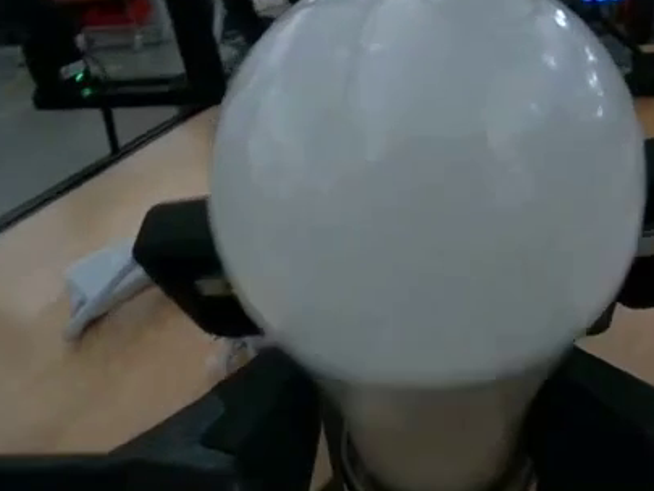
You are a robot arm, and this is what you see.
Question: what depth is the spot at column 84, row 180 at
Measure in inches. Tell me briefly.
Answer: It's about 18.3 inches away.

Question: what depth is the spot at column 125, row 104 at
Measure in inches. Tell me briefly.
Answer: It's about 25.9 inches away.

Question: How far is the spot at column 365, row 15 from where the picture was taken (inches)? Tell me briefly.
Answer: Its depth is about 2.5 inches.

Question: What distance separates the spot at column 391, row 474 from the camera (inches)? Tell me briefly.
Answer: Roughly 3.3 inches from the viewpoint.

Question: Straight-line distance, the spot at column 477, row 20 to the spot at column 554, row 15 (inches)? Tell me briefly.
Answer: Roughly 0.4 inches.

Question: What's the range from the camera to the spot at column 554, row 15 (inches)? Tell me briefly.
Answer: That's 2.4 inches.

